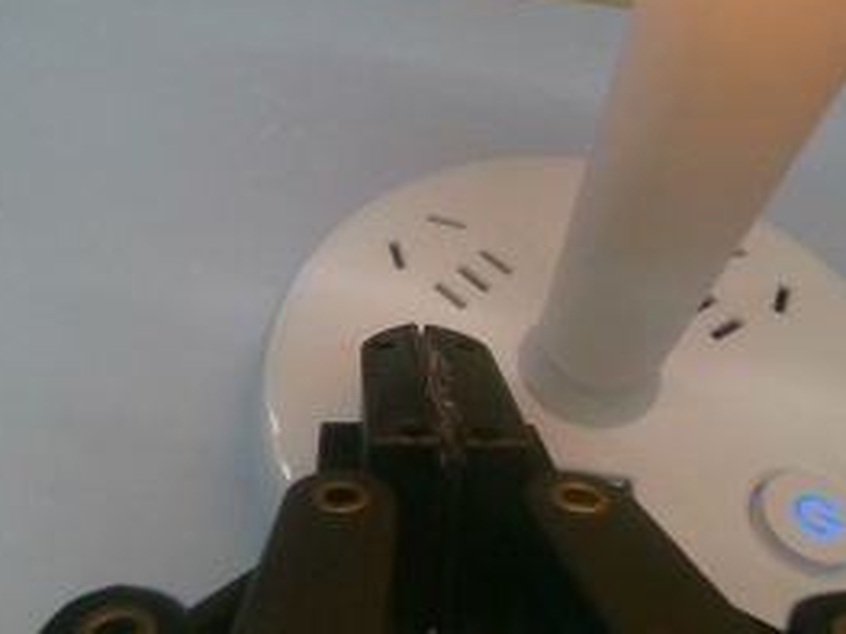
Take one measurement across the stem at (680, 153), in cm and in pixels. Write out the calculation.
True size ≈ 2.2 cm
Opposite edges: (604, 105), (765, 206)
Apparent size = √((765 - 604)² + (206 - 105)²) = 190 px
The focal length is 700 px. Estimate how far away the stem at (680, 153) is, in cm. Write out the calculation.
Distance from the camera = focal length × true size / apparent size = 700 × 2.2 / 190 = 8.1 cm
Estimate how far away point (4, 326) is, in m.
0.170
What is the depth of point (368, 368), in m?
0.094
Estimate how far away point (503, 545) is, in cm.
7.7
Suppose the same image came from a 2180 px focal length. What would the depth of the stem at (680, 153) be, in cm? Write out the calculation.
Distance from the camera = focal length × true size / apparent size = 2180 × 2.2 / 190 = 25.2 cm
